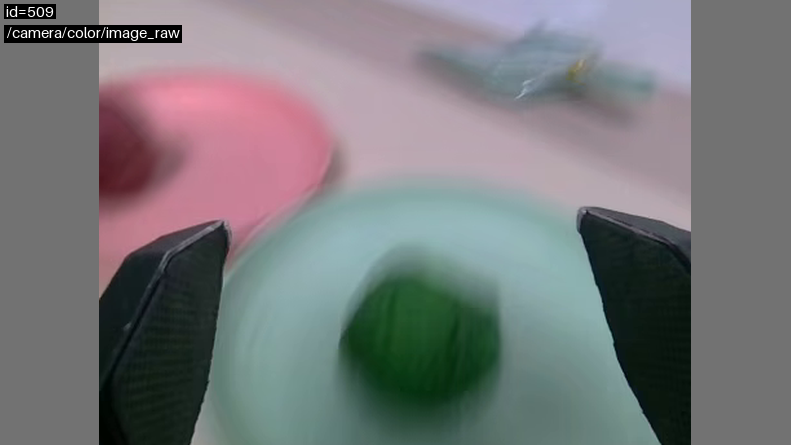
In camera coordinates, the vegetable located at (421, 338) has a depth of 0.185 m.
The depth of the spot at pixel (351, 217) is 0.261 m.
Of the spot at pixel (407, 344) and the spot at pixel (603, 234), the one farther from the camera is the spot at pixel (407, 344).
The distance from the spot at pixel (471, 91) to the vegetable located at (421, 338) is 0.293 m.
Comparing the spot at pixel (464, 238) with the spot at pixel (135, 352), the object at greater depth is the spot at pixel (464, 238).
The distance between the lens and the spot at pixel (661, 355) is 0.080 m.
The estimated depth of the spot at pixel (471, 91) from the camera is 0.430 m.
